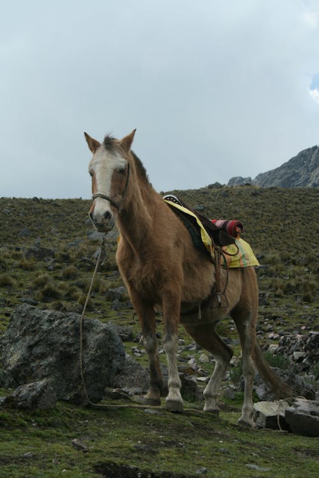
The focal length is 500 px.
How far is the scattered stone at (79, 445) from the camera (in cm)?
409.4
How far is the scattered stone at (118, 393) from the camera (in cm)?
680.9
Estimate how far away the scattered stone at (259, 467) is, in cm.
434.4
